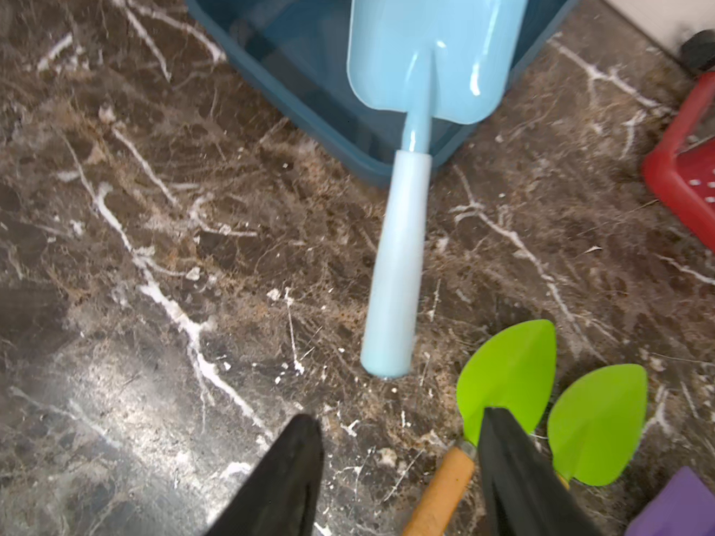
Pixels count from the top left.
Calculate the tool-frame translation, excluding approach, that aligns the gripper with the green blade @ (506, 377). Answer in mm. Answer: 85 millimetres to the right and 155 millimetres down
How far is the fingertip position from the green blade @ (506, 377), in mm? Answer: 235 millimetres
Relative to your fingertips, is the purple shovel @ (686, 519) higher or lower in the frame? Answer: Lower
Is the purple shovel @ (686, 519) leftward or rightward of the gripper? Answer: Right
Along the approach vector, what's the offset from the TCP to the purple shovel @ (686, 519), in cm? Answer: 9.6 centimetres
